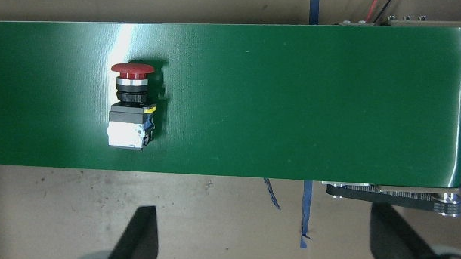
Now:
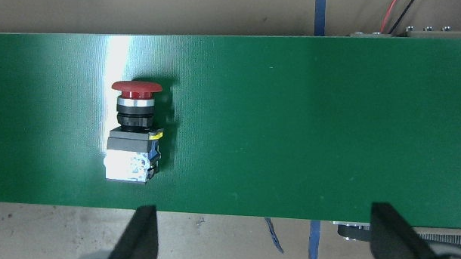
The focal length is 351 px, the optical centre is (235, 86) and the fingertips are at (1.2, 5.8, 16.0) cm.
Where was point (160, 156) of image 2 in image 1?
[154, 127]
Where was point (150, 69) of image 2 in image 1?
[144, 52]
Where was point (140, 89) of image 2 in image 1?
[135, 71]
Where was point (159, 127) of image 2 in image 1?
[152, 103]
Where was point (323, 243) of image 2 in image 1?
[315, 201]
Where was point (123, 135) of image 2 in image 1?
[122, 109]
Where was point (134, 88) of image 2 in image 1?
[130, 70]
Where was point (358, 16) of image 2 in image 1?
[349, 3]
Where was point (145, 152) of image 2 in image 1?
[141, 123]
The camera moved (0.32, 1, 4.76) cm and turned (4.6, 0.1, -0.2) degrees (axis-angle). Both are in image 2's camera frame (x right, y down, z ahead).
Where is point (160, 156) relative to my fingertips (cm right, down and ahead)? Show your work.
Match in image 1: (154, 127)
Lens distortion: small
With the camera's turn undone = (154, 127) rotated by (-4.6, -0.1, 0.2) degrees = (152, 156)
Shift in x = 152 - 160 = -8 px, too small to triangulate
Depth ≈ 29.7 cm
Right of the camera = (x - centre x) × depth / focal length = (160 - 235) × 29.7 / 351 = -6.3 cm
Down from the camera = (y - centre y) × depth / focal length = (156 - 86) × 29.7 / 351 = 5.9 cm
From the fingertips = (right, down, depth) - fingertips = (-6.3, 5.9, 29.7) - (1.2, 5.8, 16.0) = (-7.5, 0.1, 13.7) cm
Is that point where the fingertips would close? no
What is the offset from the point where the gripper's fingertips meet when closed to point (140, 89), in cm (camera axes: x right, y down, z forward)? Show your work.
Match in image 1: (135, 71)
Lens distortion: small
With the camera's turn undone = (135, 71) rotated by (-4.6, -0.1, 0.2) degrees = (134, 99)
Shift in y = 99 - 89 = 10 px
Pixels from centre = 99 - 86 = 13 px
Depth = (focal length × move down - pixels from centre × move ahead) / shift = (351 × 1 - 13 × 4.76) / 10 = (351 - 61.88) / 10 = 289.12 / 10 = 28.9 cm
Right of the camera = (x - centre x) × depth / focal length = (140 - 235) × 28.9 / 351 = -7.8 cm
Down from the camera = (y - centre y) × depth / focal length = (89 - 86) × 28.9 / 351 = 0.2 cm
From the fingertips = (right, down, depth) - fingertips = (-7.8, 0.2, 28.9) - (1.2, 5.8, 16.0) = (-9.0, -5.6, 12.9) cm
Is that point where the fingertips would close? no
